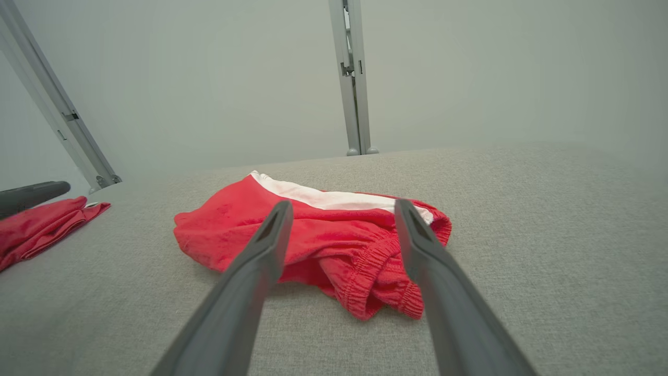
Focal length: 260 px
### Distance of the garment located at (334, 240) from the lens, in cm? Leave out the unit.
22.3

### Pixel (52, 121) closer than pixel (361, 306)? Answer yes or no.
no

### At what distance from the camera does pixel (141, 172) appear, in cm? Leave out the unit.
101.4

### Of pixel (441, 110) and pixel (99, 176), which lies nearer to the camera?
pixel (441, 110)

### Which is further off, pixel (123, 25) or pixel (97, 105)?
pixel (97, 105)

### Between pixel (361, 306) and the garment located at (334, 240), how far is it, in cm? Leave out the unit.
5.6

